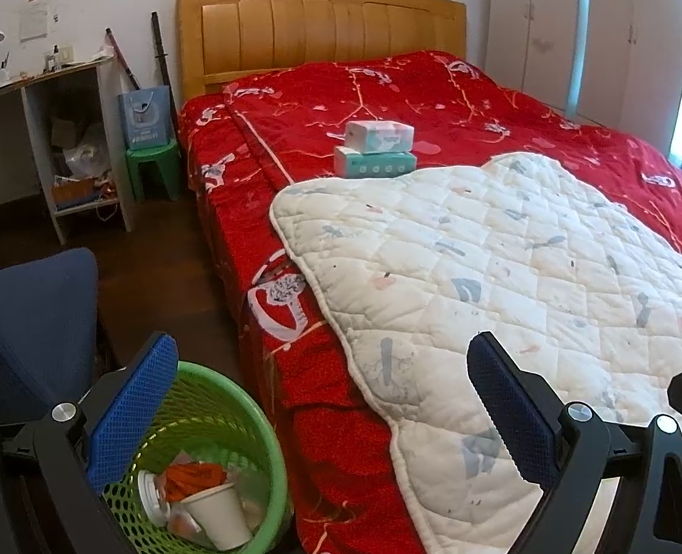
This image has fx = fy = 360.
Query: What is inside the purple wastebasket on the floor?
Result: The wastebasket is green, not purple; it holds trash.
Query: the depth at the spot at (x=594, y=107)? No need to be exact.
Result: Maybe 1.58 m.
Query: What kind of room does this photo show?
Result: A bedroom
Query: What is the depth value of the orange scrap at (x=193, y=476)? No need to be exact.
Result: Maybe 0.43 m.
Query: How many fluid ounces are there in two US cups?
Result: 16 fluid ounces
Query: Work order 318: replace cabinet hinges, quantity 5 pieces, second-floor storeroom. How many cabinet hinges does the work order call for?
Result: The work order calls for 5 cabinet hinges.
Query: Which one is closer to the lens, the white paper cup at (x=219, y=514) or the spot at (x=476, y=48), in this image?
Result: The white paper cup at (x=219, y=514) is the nearer one.
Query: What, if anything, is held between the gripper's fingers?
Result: The gripper isn't holding anything.
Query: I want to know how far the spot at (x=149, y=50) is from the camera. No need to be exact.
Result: The camera is 1.34 m from the spot at (x=149, y=50).
